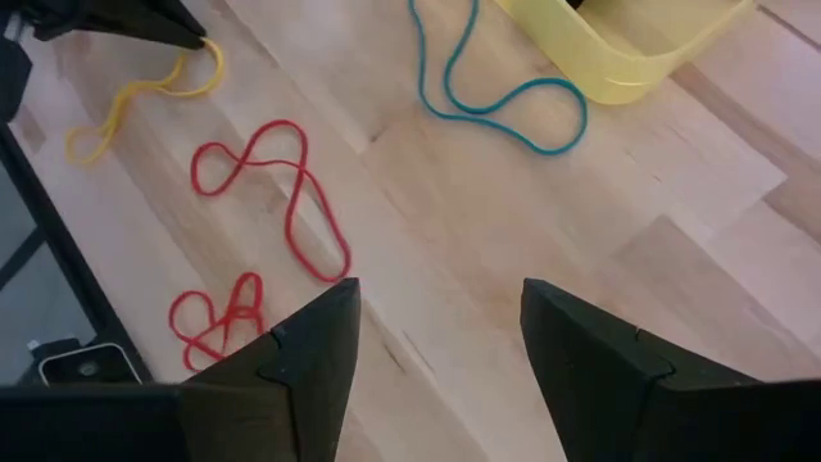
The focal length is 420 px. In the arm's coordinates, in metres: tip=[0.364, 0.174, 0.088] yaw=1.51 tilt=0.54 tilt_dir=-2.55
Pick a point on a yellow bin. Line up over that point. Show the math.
Yellow bin: pixel (657, 27)
Going straight down, the gripper lands at: (499, 282)
Error right in the image ≈ 0.071 m
Error up in the image ≈ 0.117 m
Image right, in the arm's axes = (cos(yaw), sin(yaw)) = (cos(1.51), sin(1.51)) = (0.061, 0.998)
Image up, in the arm's axes = (-sin(yaw), cos(yaw)) = (-0.998, 0.061)
Move = error right · image right + error up · image up = 0.071 · (0.061, 0.998) + 0.117 · (-0.998, 0.061) = (-0.112, 0.078) m
Target = tip + move = (0.364, 0.174) + (-0.112, 0.078) = (0.252, 0.252) m
Distance to move = √((-0.112)² + 0.078²) = 0.136 m
Lined up before moving (within 0.02 m)? 0.136 ≥ 0.02, so no
